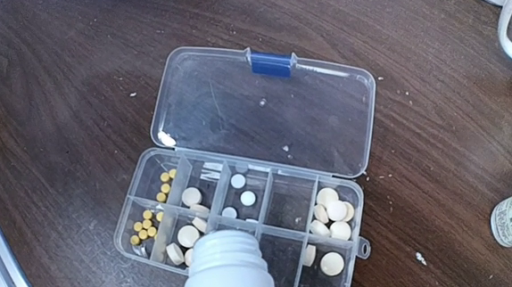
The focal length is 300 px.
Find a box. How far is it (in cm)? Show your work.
Pixel: (283, 121)
Edges: (156, 144), (362, 193)
Size in the image = sqrt((362 - 156)**2 + (193 - 144)**2) = 212 px
Physical size ~ 12.1 cm
Distance = focal length * physical size / size in the image = 300 * 12.1 / 212 = 17.1 cm
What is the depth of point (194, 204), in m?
0.170
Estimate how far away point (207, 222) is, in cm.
16.3
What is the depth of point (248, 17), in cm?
22.5
